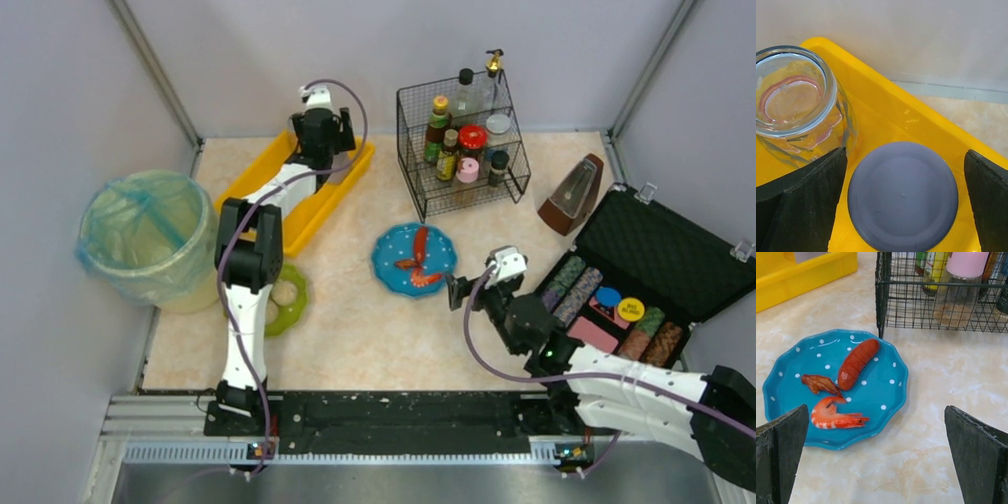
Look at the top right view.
The side offset from the fingertips to the yellow tray at x=886, y=110 works out to 2 centimeters to the left.
The gap from the gripper tips to the round grey-blue dish at x=902, y=197 is around 4 centimeters.
Counting only the direction the gripper points, the yellow tray at x=886, y=110 is ahead of the jaw tips by 9 centimeters.
